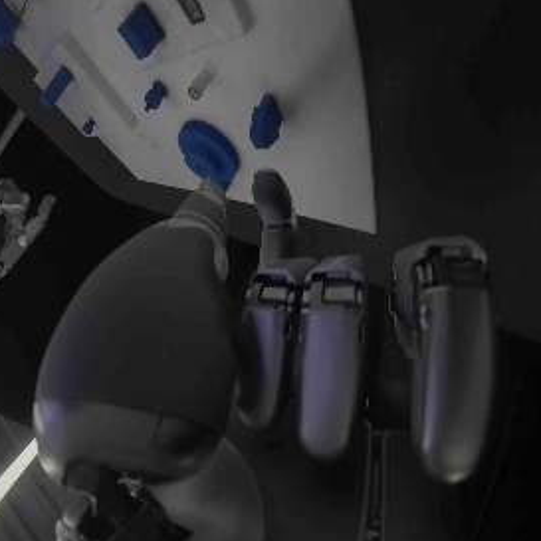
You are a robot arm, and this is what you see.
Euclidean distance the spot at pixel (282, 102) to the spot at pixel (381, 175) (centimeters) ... 8.7
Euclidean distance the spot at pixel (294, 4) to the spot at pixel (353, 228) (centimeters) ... 17.8
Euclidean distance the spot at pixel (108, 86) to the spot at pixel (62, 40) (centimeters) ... 5.9
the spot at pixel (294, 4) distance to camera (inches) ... 4.0
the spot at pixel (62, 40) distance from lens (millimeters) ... 154
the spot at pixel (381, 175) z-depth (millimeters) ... 188
